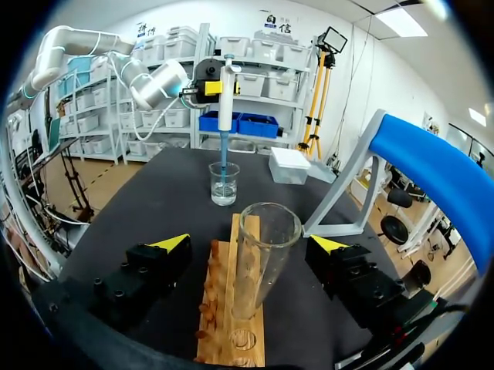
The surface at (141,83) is 0.275 meters above the table.
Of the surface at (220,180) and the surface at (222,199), the surface at (222,199) is lower.
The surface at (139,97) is 0.233 meters above the table.
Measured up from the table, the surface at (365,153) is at 0.194 meters.
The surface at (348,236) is 0.000 meters above the table.
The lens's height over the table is 0.247 meters.
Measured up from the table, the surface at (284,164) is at 0.060 meters.
